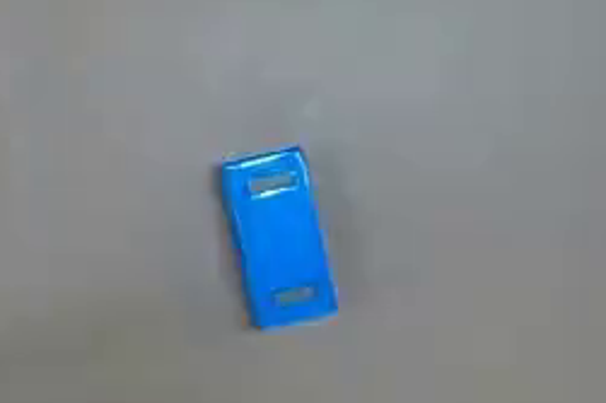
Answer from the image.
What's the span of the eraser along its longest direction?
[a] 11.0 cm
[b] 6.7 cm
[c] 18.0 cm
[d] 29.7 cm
a
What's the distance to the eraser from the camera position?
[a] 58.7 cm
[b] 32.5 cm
a
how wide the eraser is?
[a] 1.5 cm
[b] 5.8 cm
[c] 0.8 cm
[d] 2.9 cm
b
